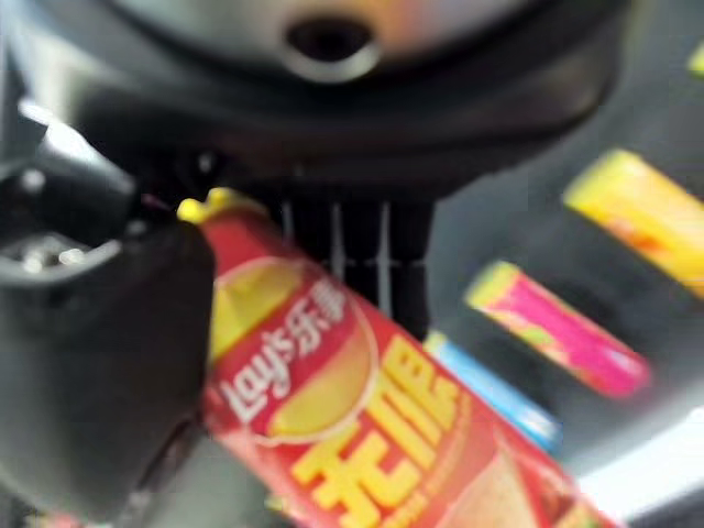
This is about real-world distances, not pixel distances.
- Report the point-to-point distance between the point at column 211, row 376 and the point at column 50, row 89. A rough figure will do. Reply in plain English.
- 6 centimeters
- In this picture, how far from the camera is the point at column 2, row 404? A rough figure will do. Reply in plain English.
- 5 centimeters from the camera.
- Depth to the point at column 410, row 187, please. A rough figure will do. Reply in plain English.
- Maybe 7 centimeters.
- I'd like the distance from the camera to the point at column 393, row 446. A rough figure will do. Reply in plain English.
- About 8 centimeters.
